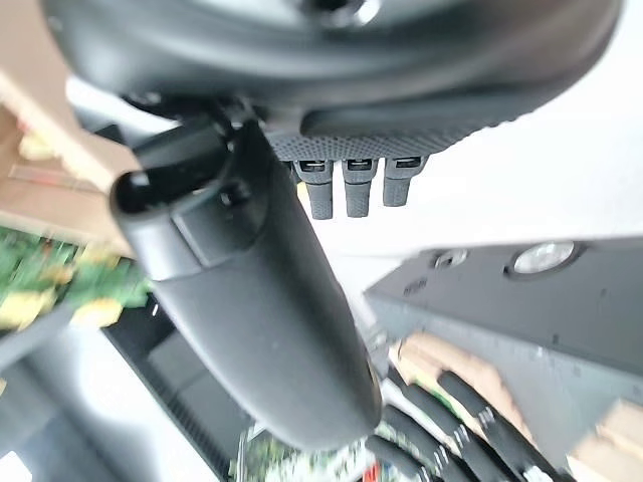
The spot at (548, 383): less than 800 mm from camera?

yes

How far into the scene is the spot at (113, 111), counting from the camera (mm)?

Roughly 47 mm.

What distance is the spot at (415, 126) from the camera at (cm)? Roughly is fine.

It's roughly 6 cm from the lens.

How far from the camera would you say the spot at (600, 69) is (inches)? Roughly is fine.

It's 23 in away.

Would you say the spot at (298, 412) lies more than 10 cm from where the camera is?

no

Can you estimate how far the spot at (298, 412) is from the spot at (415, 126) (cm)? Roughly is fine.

Roughly 8 cm.

